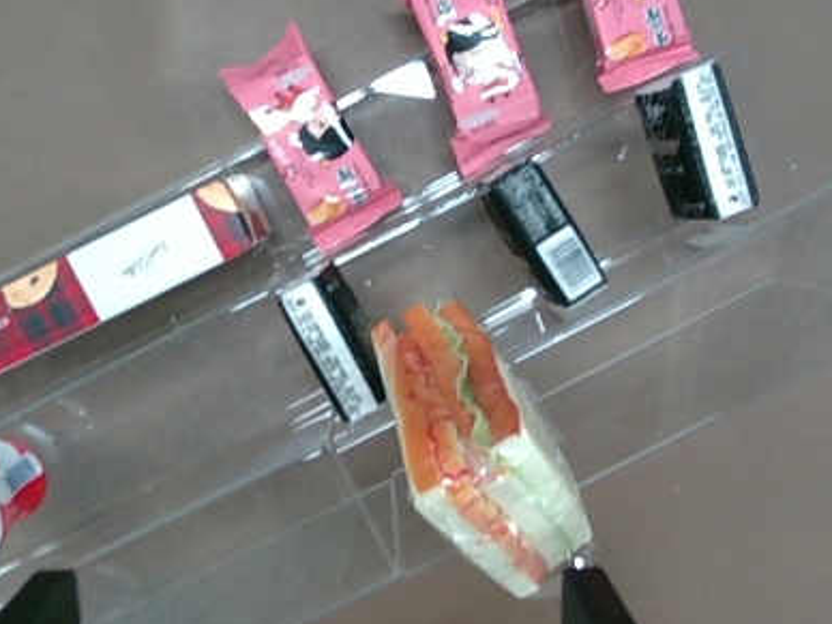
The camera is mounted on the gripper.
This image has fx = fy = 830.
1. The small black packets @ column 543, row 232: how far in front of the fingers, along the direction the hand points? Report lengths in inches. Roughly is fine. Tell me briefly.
10 inches along the approach axis.
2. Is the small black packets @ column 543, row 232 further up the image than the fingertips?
Yes.
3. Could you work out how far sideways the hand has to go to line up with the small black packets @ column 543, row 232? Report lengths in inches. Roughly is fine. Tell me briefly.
Just about 3 inches to the right.
